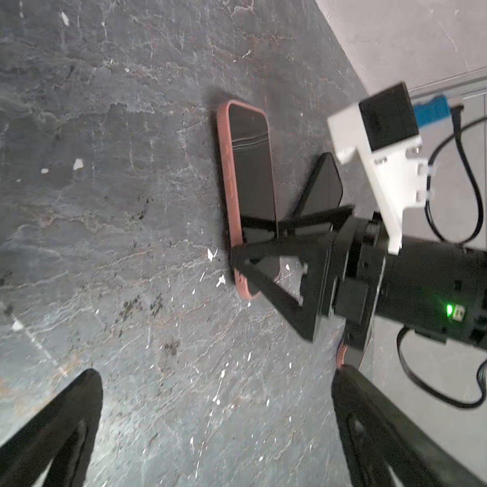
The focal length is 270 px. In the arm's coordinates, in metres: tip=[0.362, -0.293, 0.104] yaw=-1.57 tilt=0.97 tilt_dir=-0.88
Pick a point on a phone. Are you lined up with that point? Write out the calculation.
Phone: at (242, 126)
Where the gripper would land if lowered straight down: (103, 338)
Gap right in the image ≈ 0.107 m
Gap up in the image ≈ 0.146 m
Image right, in the arm's axes = (cos(yaw), sin(yaw)) = (cos(-1.57), sin(-1.57)) = (0.001, -1.000)
Image up, in the arm's axes = (-sin(yaw), cos(yaw)) = (1.000, 0.001)
Move = gap right × image right + gap up × image up = 0.107 × (0.001, -1.000) + 0.146 × (1.000, 0.001) = (0.146, -0.107) m
Target = tip + move = (0.362, -0.293) + (0.146, -0.107) = (0.508, -0.400) m
Length of the move = √(0.146² + (-0.107)²) = 0.181 m
Lined up (within 0.02 m)? 0.181 ≥ 0.02, so no
